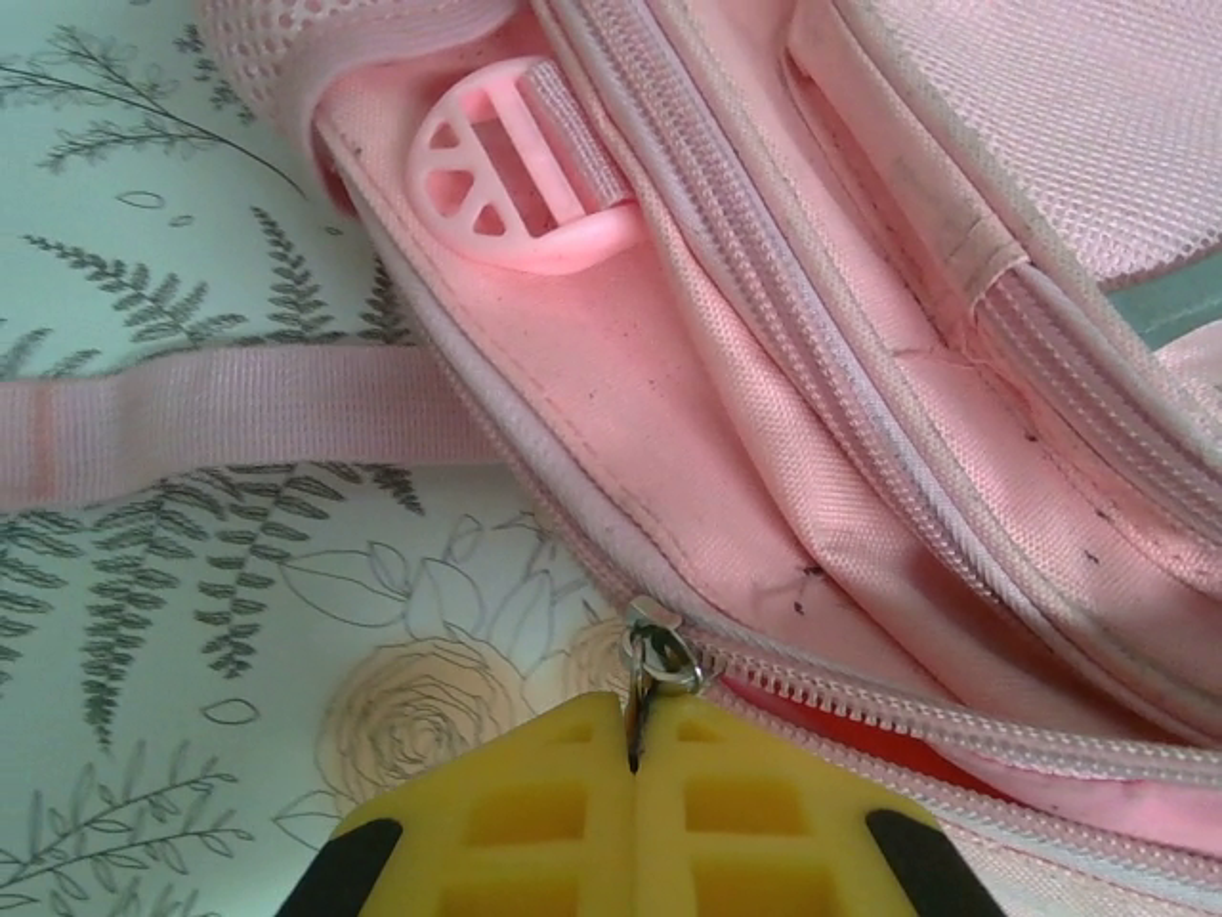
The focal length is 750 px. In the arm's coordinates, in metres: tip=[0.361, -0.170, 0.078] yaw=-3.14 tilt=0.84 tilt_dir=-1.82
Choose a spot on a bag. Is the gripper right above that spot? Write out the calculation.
Bag: pixel (821, 300)
Spot straight below the gripper: (550, 733)
Gap right in the picture ≈ 0.024 m
Gap up in the picture ≈ 0.057 m
Picture right, in the arm's axes = (cos(yaw), sin(yaw)) = (cos(-3.14), sin(-3.14)) = (-1.000, -0.002)
Picture up, in the arm's axes = (-sin(yaw), cos(yaw)) = (0.002, -1.000)
Move = gap right * picture right + gap up * picture up = 0.024 * (-1.000, -0.002) + 0.057 * (0.002, -1.000) = (-0.024, -0.057) m
Target = tip + move = (0.361, -0.170) + (-0.024, -0.057) = (0.337, -0.227) m
Distance to move = sqrt((-0.024)^2 + (-0.057)^2) = 0.062 m
Lined up (within 0.02 m)? 0.062 >= 0.02, so no
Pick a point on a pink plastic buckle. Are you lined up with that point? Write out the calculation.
Pink plastic buckle: pixel (482, 125)
Spot straight below the gripper: (550, 733)
Gap right in the picture ≈ -0.024 m
Gap up in the picture ≈ 0.089 m
Picture right, in the arm's axes = (cos(yaw), sin(yaw)) = (cos(-3.14), sin(-3.14)) = (-1.000, -0.002)
Picture up, in the arm's axes = (-sin(yaw), cos(yaw)) = (0.002, -1.000)
Move = gap right * picture right + gap up * picture up = -0.024 * (-1.000, -0.002) + 0.089 * (0.002, -1.000) = (0.024, -0.089) m
Target = tip + move = (0.361, -0.170) + (0.024, -0.089) = (0.385, -0.259) m
Distance to move = sqrt(0.024^2 + (-0.089)^2) = 0.092 m
Lined up (within 0.02 m)? 0.092 >= 0.02, so no
